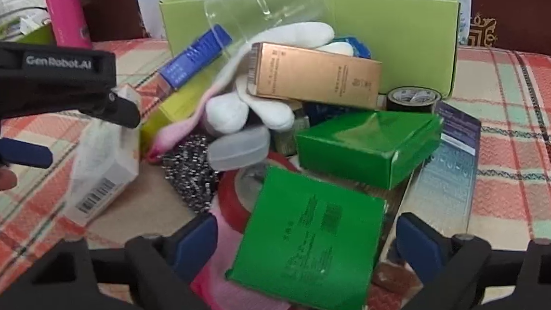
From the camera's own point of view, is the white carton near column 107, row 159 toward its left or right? left
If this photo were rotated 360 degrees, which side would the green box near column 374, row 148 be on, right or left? right
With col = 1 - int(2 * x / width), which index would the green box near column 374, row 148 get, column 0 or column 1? column 0
